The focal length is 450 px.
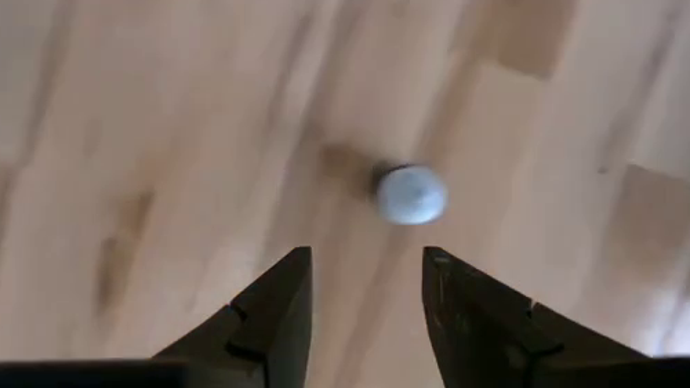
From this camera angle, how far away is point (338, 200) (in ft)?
0.570

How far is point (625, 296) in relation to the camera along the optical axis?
19.6cm

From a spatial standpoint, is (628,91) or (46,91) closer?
(46,91)

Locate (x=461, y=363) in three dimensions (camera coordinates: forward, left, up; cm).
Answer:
(8.2, -2.1, -3.1)

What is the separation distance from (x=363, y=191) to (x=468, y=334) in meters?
0.101

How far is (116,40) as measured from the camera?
156mm

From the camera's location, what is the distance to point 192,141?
163 millimetres

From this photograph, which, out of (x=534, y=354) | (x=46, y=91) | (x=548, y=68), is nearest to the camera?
(x=534, y=354)

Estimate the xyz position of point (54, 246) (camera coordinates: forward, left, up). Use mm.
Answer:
(160, 108, -19)

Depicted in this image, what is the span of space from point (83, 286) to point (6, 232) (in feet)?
0.110

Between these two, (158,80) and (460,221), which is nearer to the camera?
(158,80)

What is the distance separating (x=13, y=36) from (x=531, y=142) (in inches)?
7.79

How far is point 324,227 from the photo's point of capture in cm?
17.4

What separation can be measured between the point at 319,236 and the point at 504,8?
0.374 ft

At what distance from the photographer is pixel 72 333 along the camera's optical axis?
16.4 cm

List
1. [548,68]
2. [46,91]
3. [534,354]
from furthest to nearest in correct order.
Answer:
[548,68], [46,91], [534,354]

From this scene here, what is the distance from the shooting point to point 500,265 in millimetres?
186

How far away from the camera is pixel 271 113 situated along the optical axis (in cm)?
16.6

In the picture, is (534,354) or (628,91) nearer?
(534,354)

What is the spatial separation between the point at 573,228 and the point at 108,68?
19.2 centimetres

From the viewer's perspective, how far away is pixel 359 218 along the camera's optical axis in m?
0.176

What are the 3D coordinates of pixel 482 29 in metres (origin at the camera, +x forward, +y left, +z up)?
(0.174, -0.053, 0.064)

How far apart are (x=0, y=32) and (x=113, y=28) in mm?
39
